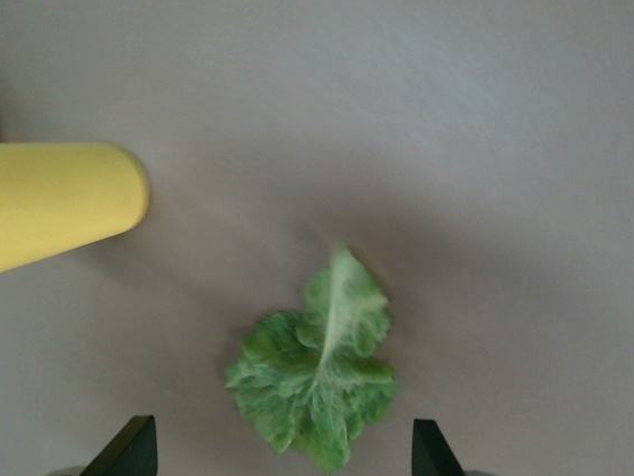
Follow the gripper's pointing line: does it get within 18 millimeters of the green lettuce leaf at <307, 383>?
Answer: nope
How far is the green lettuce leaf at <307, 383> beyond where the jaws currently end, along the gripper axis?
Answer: Something like 0.136 meters.
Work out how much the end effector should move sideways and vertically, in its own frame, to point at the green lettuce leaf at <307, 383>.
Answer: You'd move 0.006 meters to the right and 0.035 meters down.
